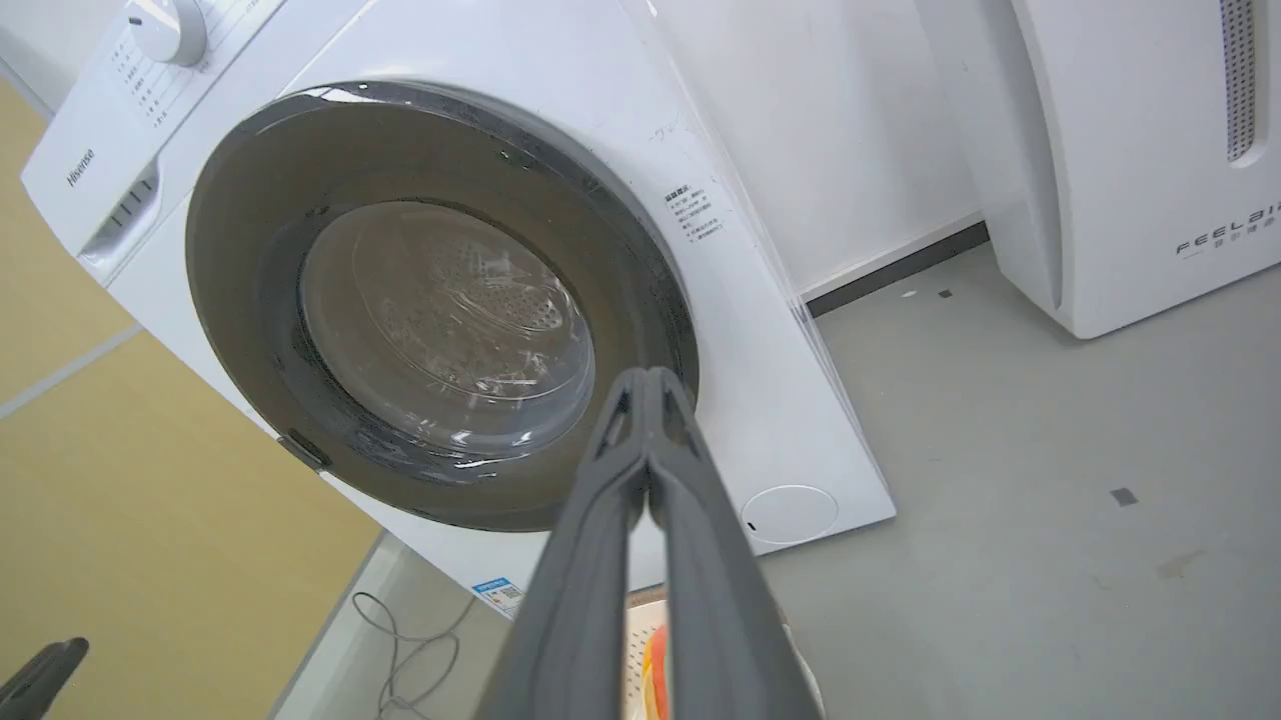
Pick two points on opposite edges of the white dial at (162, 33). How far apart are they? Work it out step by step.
Actual span ~ 5.9 cm
Endpoints: (131, 33), (206, 33)
Span in the image = 206 - 131 = 75 px
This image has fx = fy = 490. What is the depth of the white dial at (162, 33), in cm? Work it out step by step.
Distance = focal length * actual span / span in the image = 490 * 5.9 / 75 = 38.5 cm
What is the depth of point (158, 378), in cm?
95.5
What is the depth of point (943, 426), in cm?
67.4
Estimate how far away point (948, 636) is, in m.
0.489
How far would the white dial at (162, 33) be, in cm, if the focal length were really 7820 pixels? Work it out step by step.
Distance = focal length * actual span / span in the image = 7820 * 5.9 / 75 = 615.2 cm
